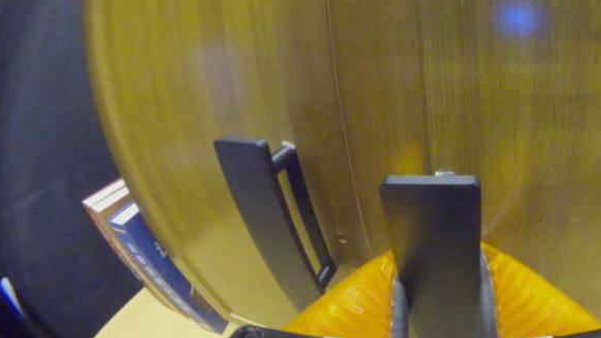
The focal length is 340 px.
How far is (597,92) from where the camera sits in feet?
0.257

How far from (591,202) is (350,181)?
111 millimetres

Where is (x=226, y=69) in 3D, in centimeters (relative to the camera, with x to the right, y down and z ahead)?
(-4.1, -5.4, 16.3)

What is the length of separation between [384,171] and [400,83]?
1.81 inches

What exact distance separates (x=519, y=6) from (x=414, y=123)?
2.55 inches

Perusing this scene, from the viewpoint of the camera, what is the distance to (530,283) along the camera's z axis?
3.58 inches

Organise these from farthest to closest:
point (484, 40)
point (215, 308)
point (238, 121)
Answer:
point (215, 308) > point (238, 121) > point (484, 40)

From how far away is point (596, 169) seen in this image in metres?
0.093

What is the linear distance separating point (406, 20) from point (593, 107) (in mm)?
80

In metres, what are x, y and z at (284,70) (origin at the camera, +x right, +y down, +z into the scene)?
(-0.009, -0.048, 0.142)

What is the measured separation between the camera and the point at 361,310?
0.332ft

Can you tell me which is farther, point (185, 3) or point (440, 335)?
point (185, 3)

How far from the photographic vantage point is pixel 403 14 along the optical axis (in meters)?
0.103

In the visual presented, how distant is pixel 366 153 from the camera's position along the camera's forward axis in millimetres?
144

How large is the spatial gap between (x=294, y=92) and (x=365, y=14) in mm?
50

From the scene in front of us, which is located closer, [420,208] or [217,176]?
[420,208]

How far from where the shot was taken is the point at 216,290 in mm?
361

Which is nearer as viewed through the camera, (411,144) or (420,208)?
(420,208)

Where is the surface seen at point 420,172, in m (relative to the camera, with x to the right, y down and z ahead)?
(0.051, 0.002, 0.135)

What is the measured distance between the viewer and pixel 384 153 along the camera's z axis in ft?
0.456

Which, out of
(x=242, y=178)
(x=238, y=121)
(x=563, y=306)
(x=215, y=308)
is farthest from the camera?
(x=215, y=308)

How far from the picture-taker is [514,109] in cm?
9.9

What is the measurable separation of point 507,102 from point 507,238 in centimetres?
7.8
